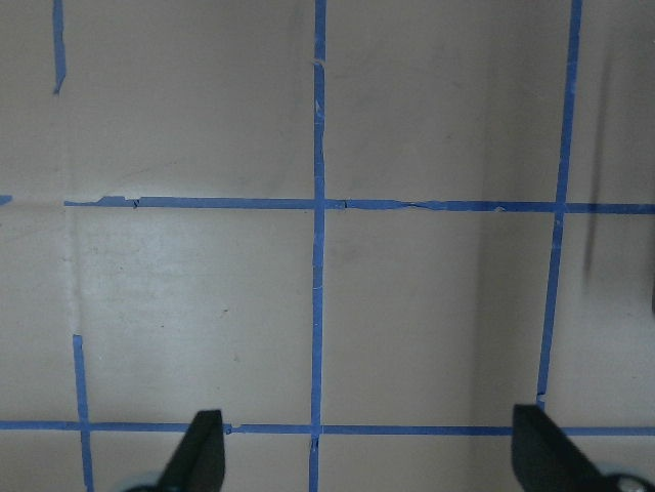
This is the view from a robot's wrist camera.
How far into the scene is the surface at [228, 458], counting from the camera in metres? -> Depth: 0.513 metres.
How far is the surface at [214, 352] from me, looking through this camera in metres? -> The depth is 0.493 metres.
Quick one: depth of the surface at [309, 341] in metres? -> The camera is 0.492 metres from the surface at [309, 341].
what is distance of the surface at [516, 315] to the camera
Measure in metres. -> 0.488 metres from the camera.
